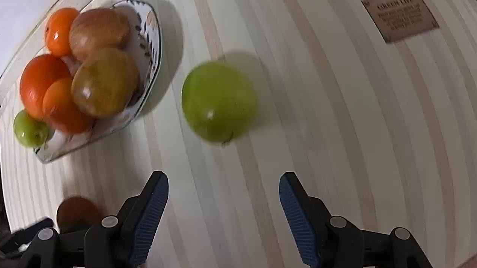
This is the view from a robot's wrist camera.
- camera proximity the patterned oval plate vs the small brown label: The small brown label.
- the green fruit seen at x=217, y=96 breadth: 6 cm.
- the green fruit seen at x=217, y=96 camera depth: 15 cm.
